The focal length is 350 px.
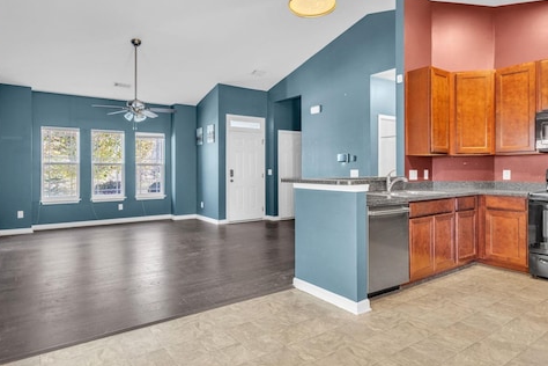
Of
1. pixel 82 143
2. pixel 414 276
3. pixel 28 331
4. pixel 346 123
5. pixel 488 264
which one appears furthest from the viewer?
pixel 82 143

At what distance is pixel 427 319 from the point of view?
2812 millimetres

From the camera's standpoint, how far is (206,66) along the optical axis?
629cm

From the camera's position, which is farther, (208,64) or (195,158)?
(195,158)

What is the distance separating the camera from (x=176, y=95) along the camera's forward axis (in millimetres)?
7505

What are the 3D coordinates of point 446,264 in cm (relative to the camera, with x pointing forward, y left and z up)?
(386, -188, -89)

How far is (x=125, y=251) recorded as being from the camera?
493 cm

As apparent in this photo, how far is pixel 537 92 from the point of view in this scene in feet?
13.1

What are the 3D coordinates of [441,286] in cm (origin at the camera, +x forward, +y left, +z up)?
(359, -169, -105)

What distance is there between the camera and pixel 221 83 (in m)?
7.21

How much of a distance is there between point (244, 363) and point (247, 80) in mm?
6064

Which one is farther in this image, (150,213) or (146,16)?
(150,213)

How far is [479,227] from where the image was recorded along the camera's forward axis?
4205 mm

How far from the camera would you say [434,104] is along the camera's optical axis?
4.12 metres

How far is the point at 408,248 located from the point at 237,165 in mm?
4828

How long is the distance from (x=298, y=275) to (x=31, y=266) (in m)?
3.31

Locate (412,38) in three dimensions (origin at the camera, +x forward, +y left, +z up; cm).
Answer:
(435, -171, 179)

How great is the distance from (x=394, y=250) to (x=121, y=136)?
21.3ft

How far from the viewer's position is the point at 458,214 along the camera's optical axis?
3.97m

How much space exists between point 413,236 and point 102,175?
648cm

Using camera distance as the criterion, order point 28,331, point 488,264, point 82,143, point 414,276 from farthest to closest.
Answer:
1. point 82,143
2. point 488,264
3. point 414,276
4. point 28,331

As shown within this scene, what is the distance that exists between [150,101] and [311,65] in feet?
12.1
